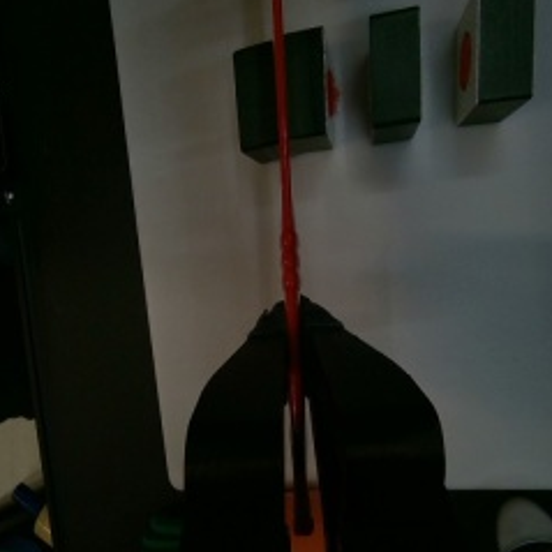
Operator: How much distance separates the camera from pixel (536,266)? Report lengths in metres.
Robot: 0.181
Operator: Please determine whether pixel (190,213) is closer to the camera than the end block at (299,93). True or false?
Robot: false
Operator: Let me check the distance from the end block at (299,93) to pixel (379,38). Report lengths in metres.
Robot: 0.038
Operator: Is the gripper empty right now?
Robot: No, it isn't.
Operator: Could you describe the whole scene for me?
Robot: A black gripper reaches over a white surface, holding a long, thin red object. Beyond it are three dark green blocks, and two of them show red markings on their sides. The lighting is dim, and there is a wide black area on the left.
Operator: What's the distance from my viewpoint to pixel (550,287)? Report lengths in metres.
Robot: 0.181
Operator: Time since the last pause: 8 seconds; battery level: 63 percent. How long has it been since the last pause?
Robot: It has been 8 seconds since the last pause.
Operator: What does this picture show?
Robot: It shows a dark gripper holding a slender red item above a pale surface with a few green blocks on it.
